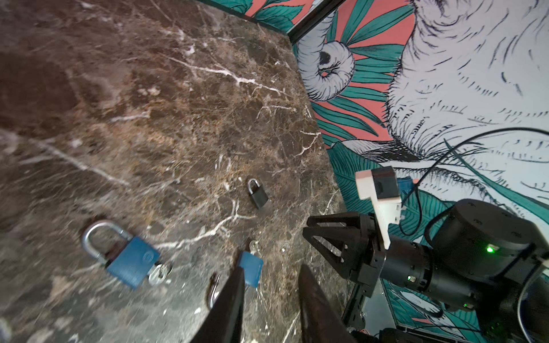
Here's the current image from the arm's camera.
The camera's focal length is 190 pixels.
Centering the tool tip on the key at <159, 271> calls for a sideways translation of 12 centimetres left.
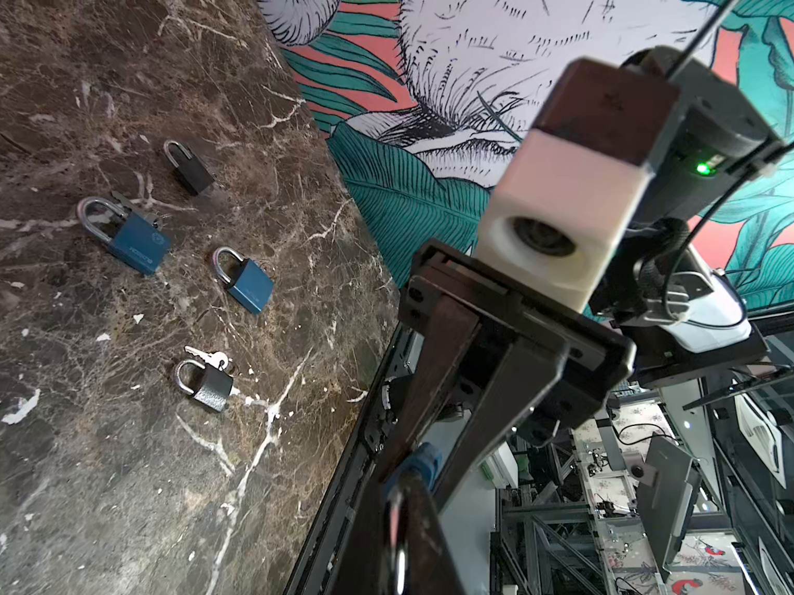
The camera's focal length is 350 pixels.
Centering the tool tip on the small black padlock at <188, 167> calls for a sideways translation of 20 centimetres left.
